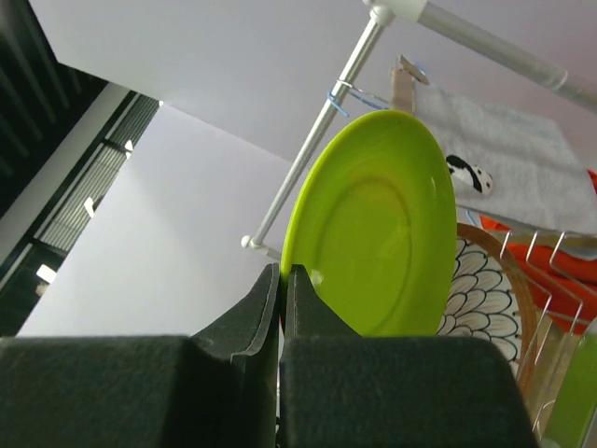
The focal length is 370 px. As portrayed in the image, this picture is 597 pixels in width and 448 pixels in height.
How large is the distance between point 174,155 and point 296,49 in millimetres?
431

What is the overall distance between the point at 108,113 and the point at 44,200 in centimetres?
84.4

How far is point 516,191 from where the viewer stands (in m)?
0.44

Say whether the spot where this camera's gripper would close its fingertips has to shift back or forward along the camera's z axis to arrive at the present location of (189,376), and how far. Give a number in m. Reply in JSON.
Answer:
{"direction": "back", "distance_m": 0.112}

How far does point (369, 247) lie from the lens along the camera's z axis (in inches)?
7.68

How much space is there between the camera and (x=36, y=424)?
29 millimetres

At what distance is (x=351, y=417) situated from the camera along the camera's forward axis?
0.03 m

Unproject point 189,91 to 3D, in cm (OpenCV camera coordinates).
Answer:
(-27.8, -33.7, 91.3)

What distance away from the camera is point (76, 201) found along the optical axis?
260.5 cm

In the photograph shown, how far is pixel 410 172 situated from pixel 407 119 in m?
0.03

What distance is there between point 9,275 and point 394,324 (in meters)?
2.83

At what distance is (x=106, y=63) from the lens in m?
0.93

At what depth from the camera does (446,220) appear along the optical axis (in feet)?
0.72

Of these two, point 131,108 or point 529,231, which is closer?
point 529,231

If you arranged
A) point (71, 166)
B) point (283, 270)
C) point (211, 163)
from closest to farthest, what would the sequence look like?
1. point (283, 270)
2. point (211, 163)
3. point (71, 166)

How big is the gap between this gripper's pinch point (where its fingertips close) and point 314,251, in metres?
0.02

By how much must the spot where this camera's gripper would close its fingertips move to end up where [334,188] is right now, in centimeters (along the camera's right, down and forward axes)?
(2.1, -3.7, 2.0)

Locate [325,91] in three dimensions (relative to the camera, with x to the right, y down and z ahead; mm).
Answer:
(50, -282, 765)

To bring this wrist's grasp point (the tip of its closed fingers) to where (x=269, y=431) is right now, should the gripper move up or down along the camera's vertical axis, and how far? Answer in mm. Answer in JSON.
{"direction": "down", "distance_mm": 24}

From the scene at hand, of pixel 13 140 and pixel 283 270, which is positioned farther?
pixel 13 140

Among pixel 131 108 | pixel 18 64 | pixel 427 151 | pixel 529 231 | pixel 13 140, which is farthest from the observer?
pixel 131 108

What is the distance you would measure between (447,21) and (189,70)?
65.7 centimetres

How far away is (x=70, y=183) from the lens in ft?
8.61

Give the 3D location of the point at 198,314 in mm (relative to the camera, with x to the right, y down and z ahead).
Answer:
(-238, 204, 846)

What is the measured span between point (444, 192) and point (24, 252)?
2891mm

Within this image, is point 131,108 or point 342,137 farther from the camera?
point 131,108

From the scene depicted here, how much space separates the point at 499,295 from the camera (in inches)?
12.46
